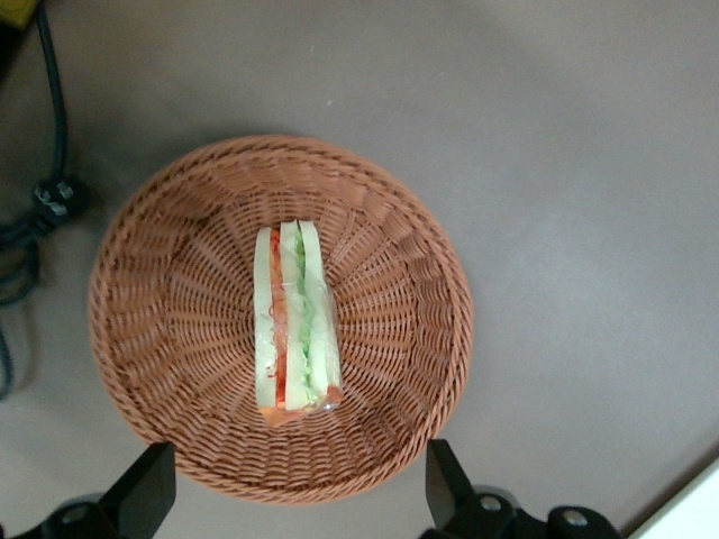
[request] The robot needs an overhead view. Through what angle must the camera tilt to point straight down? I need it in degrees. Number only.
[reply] 10
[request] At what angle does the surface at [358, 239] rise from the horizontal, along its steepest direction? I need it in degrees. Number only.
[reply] 6
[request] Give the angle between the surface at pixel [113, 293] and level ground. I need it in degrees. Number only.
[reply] 66
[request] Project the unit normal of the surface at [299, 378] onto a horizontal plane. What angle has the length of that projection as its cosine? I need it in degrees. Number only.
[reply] 55
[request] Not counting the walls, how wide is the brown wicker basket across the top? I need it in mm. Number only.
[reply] 269
